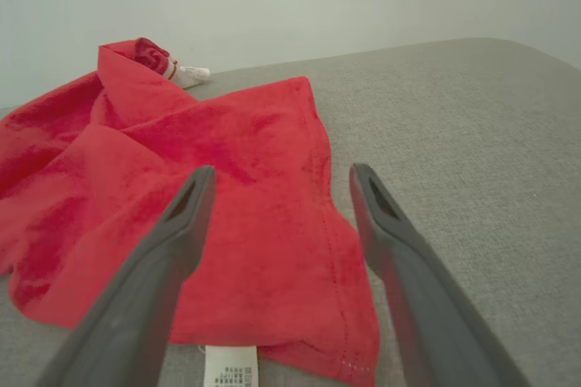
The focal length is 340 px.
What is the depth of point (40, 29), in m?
0.559
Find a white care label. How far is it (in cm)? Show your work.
Position in the image: (230, 361)
Opposite edges: (205, 366), (257, 366)
Size in pixels = 257 - 205 = 52 px
True size ≈ 2.5 cm
Depth = focal length * true size / size in pixels = 340 * 2.5 / 52 = 16.3 cm
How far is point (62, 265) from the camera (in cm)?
19.3
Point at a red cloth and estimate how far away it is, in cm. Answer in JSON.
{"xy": [38, 204], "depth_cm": 22.6}
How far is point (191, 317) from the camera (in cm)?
16.6
